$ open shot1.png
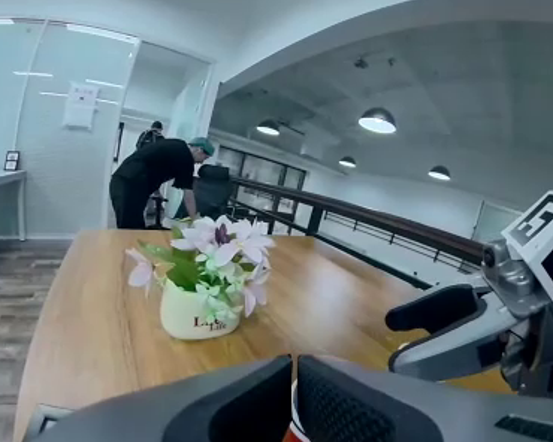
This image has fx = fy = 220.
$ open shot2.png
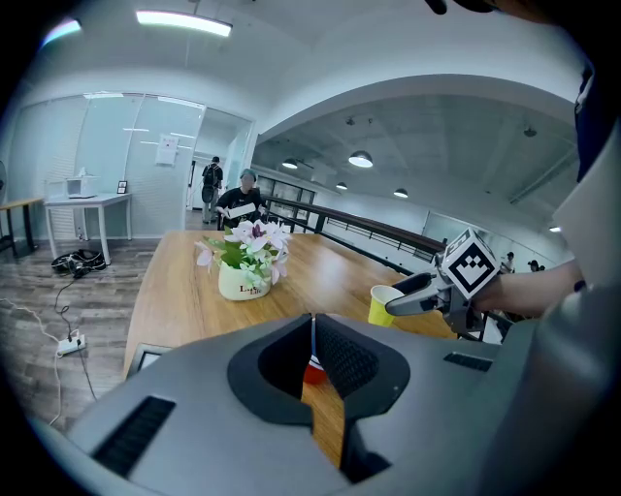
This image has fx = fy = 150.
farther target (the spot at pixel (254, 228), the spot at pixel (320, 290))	the spot at pixel (320, 290)
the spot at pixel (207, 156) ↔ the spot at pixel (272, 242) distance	5.09 m
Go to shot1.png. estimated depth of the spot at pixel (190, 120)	2.98 m
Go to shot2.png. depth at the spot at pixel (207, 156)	3.42 m
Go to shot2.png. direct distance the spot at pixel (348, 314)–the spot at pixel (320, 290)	0.11 m
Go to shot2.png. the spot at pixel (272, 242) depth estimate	0.26 m
